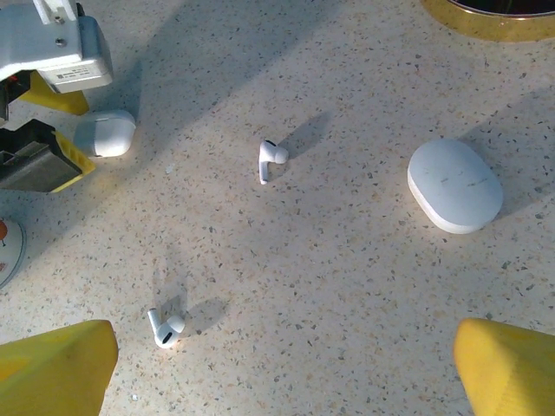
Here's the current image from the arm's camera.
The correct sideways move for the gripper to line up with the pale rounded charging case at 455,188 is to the right.
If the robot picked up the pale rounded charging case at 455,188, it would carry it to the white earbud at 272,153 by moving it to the left in the frame.
